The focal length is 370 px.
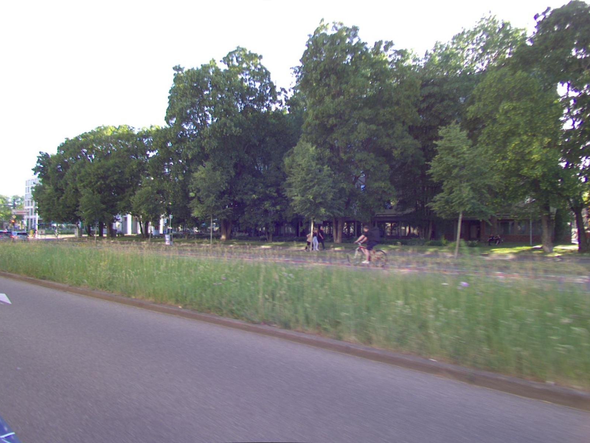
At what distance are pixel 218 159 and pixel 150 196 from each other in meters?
8.20

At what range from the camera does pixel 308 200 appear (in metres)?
23.5

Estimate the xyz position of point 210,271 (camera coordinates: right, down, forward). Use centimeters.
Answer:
(-180, 104, 774)

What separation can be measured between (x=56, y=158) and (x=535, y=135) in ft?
178

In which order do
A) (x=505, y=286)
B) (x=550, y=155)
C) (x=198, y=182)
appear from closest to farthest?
(x=505, y=286) → (x=550, y=155) → (x=198, y=182)

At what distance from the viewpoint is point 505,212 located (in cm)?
2485

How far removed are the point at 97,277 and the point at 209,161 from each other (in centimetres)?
2549

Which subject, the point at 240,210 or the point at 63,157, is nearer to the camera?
the point at 240,210

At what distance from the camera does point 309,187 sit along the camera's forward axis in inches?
942

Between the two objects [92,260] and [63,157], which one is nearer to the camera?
[92,260]

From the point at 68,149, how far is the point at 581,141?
2146 inches

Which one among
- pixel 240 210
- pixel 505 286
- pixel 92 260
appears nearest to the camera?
pixel 505 286

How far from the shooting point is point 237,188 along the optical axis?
117 ft

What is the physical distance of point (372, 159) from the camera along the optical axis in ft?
102

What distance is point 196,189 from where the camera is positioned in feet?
110

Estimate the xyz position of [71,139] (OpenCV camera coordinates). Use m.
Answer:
(-34.05, -12.14, 53.80)

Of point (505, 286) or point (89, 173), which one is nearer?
point (505, 286)

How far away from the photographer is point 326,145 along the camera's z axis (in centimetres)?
2991

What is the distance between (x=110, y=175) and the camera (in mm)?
40934

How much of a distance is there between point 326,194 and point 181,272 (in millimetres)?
16115

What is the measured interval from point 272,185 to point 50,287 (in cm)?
2693

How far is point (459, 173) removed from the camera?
1956 centimetres

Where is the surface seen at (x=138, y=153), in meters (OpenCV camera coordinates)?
(-19.59, -8.22, 44.68)
